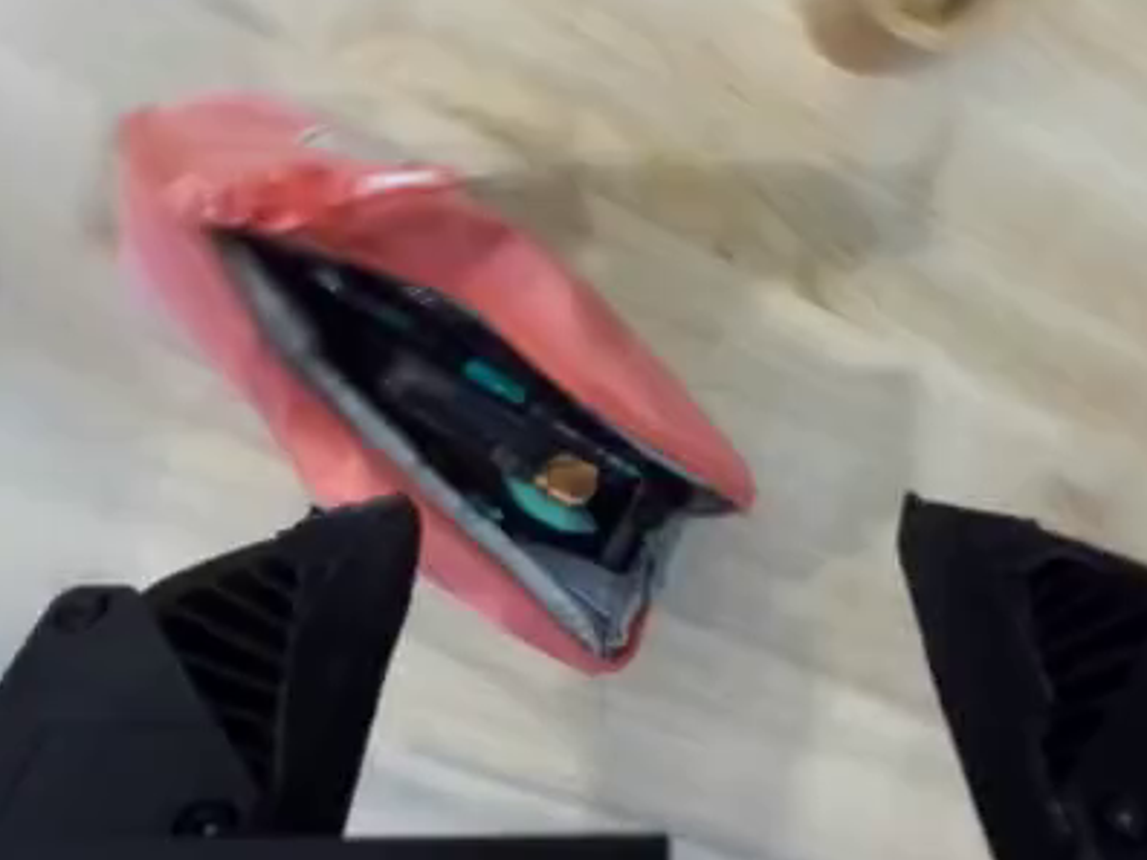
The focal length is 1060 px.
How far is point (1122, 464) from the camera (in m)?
0.444
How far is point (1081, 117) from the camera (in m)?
0.413
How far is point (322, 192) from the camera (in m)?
0.290
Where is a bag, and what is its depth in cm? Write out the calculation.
Pixel: (450, 383)
Endpoints: (125, 120), (663, 569)
Size in the image = sqrt((663 - 125)^2 + (569 - 120)^2) = 701 px
Actual size ≈ 22.8 cm
Distance = focal length * actual size / size in the image = 1060 * 22.8 / 701 = 34.5 cm
